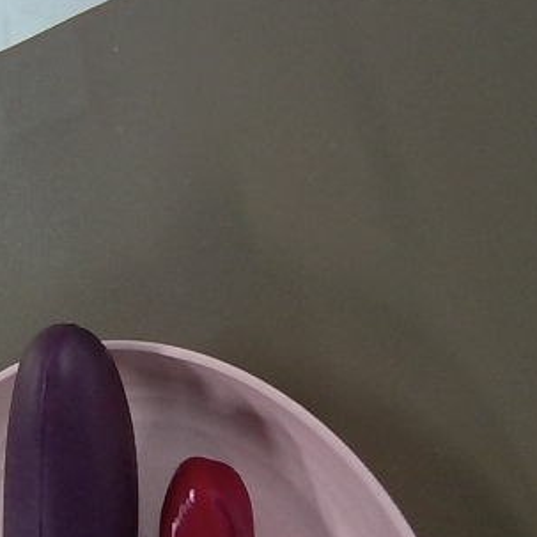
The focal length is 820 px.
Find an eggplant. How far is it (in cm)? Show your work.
Position in the image: (70, 523)
Endpoints: (4, 508), (137, 515)
Span in the image = √((137 - 4)² + (515 - 508)²) = 133 px
Physical span ≈ 3.9 cm
Distance from the camera = focal length · physical span / span in the image = 820 · 3.9 / 133 = 24.0 cm
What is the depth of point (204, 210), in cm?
27.3
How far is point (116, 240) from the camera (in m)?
0.288
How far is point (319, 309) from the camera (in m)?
0.255
